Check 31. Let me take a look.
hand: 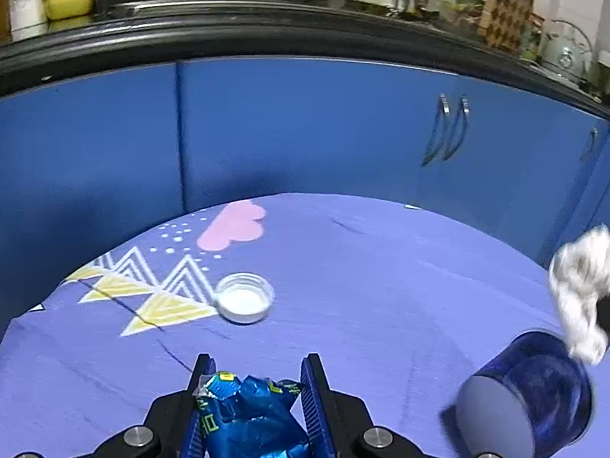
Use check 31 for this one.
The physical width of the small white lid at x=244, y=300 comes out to 4.4 cm.
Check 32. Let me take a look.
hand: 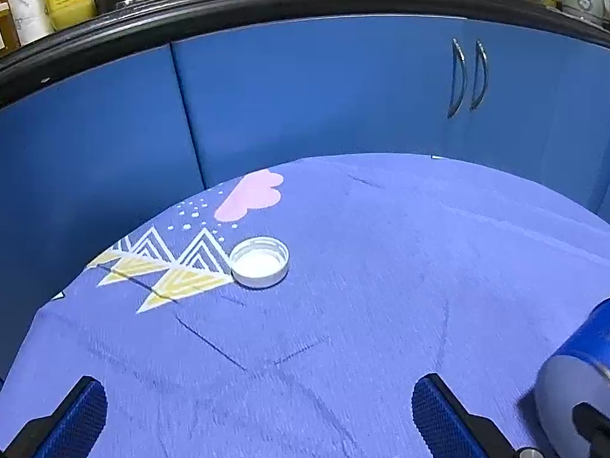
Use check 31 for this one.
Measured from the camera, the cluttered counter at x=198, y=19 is 26.9 cm away.
